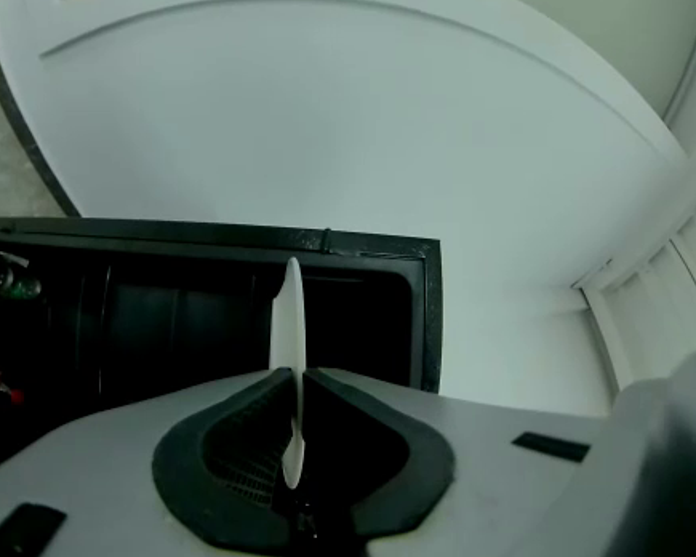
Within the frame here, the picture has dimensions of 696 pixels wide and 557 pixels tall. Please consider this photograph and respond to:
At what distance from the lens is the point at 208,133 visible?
41.8cm

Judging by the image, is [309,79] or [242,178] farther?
[242,178]

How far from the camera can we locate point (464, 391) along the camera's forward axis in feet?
3.191

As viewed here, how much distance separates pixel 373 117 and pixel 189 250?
1.578 ft

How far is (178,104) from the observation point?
0.348 meters

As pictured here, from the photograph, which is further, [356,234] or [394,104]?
[394,104]

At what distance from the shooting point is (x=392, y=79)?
401 millimetres

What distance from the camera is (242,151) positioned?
1.542ft

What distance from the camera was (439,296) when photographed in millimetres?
224

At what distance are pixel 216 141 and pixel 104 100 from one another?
0.982 ft

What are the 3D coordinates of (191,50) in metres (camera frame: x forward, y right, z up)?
(0.273, -0.275, 0.432)

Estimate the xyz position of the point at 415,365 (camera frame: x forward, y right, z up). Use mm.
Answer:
(211, 60, -76)

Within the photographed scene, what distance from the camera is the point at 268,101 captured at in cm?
39.6

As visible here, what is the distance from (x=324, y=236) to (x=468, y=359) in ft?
3.390

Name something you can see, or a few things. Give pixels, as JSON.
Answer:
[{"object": "open fridge", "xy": [103, 308]}, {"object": "plate", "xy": [288, 324]}]

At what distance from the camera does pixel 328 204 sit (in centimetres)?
64.1

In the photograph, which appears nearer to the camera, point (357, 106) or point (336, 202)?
point (357, 106)

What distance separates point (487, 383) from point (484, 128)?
988mm
